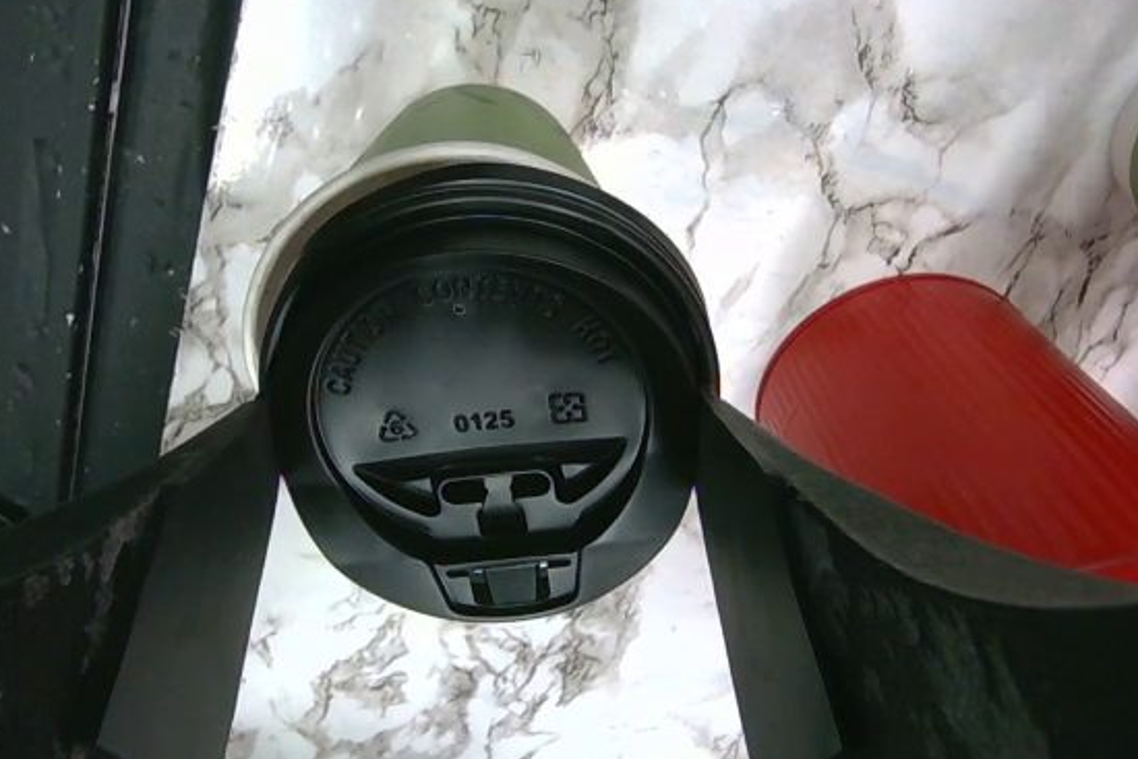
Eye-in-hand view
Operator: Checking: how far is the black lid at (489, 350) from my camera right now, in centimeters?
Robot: 13.8 centimeters.
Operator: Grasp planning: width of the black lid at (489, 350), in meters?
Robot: 0.075 meters.
